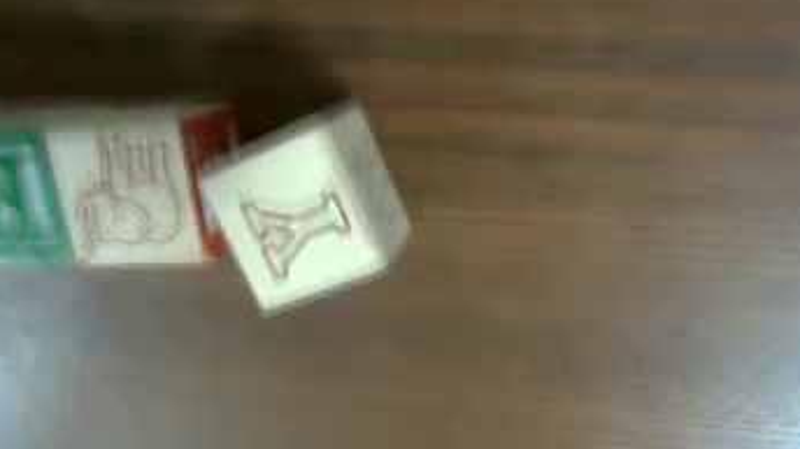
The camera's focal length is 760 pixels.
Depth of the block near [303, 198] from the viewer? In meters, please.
0.142

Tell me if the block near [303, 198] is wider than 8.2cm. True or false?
false

